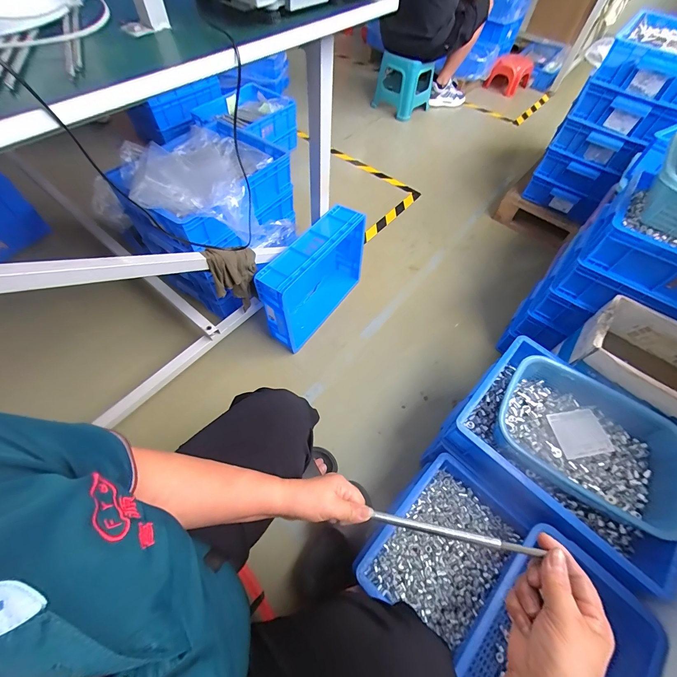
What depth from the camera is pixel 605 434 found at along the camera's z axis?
2.116 feet

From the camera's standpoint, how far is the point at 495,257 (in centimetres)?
139.5

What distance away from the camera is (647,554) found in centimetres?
57.1

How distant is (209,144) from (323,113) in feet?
1.338

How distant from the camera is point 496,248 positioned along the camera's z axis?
1.429m

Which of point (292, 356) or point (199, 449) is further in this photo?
point (292, 356)

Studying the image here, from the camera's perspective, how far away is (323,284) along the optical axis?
117.3 centimetres

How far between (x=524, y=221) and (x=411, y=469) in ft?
4.120

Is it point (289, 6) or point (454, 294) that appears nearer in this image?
point (289, 6)

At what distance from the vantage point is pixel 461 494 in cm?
68.1

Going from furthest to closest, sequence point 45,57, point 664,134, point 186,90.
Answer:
1. point 186,90
2. point 664,134
3. point 45,57

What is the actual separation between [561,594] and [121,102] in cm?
73.4

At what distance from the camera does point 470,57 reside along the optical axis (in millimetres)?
1821

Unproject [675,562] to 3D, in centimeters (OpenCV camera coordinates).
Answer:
(55.9, 37.2, 52.2)

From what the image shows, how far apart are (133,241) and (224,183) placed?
2.182ft

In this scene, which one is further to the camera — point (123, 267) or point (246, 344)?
point (246, 344)

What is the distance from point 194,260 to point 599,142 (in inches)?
55.21

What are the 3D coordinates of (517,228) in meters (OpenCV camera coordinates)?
(0.821, -0.505, 1.448)

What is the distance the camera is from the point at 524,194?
53.96 inches

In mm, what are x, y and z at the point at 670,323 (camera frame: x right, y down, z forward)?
(743, -35, 706)

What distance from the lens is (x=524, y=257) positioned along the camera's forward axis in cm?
139.0

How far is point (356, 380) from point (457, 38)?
6.026 feet

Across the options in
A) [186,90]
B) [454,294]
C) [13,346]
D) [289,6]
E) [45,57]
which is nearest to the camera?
[45,57]
